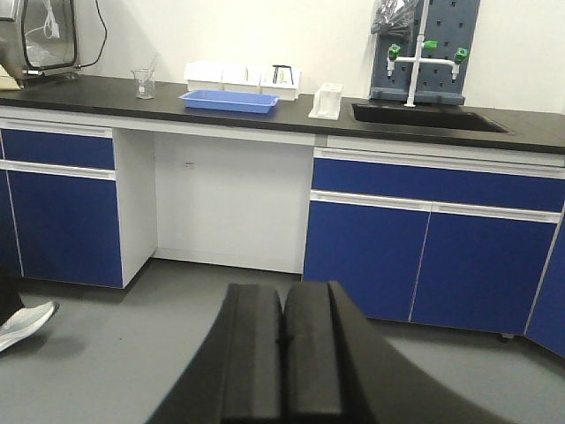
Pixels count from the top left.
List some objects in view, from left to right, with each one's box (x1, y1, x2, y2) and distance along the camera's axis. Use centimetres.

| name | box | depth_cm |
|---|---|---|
| white shoe | [0, 301, 58, 352] | 139.4 |
| metal glass-door appliance | [0, 0, 79, 81] | 172.9 |
| blue cabinet | [8, 171, 123, 287] | 159.0 |
| clear plastic bag | [26, 38, 62, 67] | 170.2 |
| glass beaker | [132, 69, 154, 99] | 156.2 |
| blue plastic tray | [179, 90, 279, 113] | 168.9 |
| white plastic container | [184, 61, 225, 91] | 189.3 |
| white plastic container | [222, 64, 265, 94] | 184.4 |
| white plastic container | [261, 66, 301, 101] | 176.6 |
| blue cabinet | [304, 201, 429, 322] | 149.5 |
| white plastic container | [308, 83, 343, 120] | 146.3 |
| black sink | [352, 103, 509, 132] | 179.1 |
| clear plastic bag | [371, 0, 420, 40] | 181.6 |
| blue cabinet | [412, 213, 555, 335] | 147.7 |
| blue cabinet | [526, 225, 565, 356] | 145.6 |

